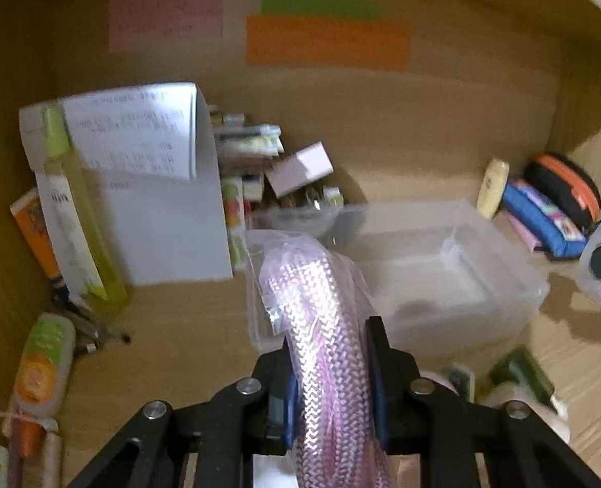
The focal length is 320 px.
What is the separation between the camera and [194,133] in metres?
0.206

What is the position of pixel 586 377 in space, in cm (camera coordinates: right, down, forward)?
(29.7, 14.5, 20.6)

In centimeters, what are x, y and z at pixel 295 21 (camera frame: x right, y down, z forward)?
(-1.4, -26.3, 30.8)

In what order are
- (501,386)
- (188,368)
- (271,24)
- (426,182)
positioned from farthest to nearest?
1. (426,182)
2. (271,24)
3. (188,368)
4. (501,386)

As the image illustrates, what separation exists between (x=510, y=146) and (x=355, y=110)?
29.4cm

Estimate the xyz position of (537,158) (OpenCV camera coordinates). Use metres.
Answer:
(0.400, -0.150, 0.413)

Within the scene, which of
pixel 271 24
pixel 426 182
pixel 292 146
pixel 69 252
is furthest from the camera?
pixel 426 182

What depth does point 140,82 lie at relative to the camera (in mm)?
317

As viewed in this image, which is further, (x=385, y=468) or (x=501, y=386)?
(x=501, y=386)

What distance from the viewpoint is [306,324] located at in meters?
0.086

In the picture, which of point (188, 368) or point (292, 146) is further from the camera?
point (292, 146)

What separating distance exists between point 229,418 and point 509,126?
557mm

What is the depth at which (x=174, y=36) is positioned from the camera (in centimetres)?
29.3

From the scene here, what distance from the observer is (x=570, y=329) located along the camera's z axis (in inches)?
10.35

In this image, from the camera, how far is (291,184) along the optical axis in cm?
35.2

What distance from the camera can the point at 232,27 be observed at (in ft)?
0.990

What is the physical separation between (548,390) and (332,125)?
1.268ft

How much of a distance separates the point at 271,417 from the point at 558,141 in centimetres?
61.8

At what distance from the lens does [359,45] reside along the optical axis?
0.333 meters

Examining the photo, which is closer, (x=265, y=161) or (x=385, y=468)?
(x=385, y=468)

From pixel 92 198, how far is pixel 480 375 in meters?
0.411

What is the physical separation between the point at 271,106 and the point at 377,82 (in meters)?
0.141

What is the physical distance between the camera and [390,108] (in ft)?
1.272
